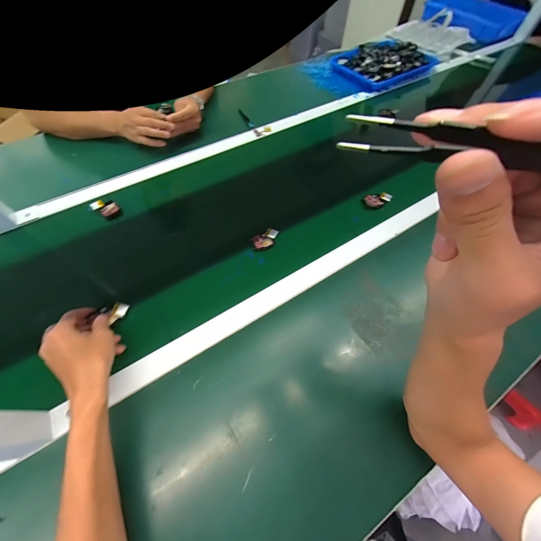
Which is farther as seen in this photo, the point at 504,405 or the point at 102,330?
the point at 504,405

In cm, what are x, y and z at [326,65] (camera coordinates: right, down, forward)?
(20.1, -73.2, 87.9)

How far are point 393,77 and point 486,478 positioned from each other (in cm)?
104.2

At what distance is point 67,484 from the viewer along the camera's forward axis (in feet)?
0.834

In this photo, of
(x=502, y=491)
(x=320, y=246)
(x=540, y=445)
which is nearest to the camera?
(x=502, y=491)

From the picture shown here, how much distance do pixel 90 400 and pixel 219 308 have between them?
8.74 inches

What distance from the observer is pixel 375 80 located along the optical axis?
801mm

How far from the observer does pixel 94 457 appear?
269 millimetres

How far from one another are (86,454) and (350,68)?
1.181 m

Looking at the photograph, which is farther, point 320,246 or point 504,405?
point 504,405

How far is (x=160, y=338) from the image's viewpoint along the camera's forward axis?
40.2cm

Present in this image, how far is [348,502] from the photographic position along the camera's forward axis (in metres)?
0.312

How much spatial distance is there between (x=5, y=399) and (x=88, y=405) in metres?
0.311

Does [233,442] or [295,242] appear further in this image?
[295,242]

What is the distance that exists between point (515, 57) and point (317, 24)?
1651 millimetres

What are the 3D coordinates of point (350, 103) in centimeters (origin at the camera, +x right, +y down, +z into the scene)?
(25.4, -52.9, 78.2)

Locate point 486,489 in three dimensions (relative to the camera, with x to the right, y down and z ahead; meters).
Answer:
(0.215, 0.218, 0.245)

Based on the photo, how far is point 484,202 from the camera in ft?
0.314

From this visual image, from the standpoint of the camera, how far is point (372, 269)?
423 millimetres

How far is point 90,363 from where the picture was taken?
0.307 metres

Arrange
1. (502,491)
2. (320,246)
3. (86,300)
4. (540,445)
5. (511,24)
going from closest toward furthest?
(502,491), (320,246), (86,300), (540,445), (511,24)

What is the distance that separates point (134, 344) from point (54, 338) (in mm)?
101

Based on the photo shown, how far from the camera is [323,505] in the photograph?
0.312 meters
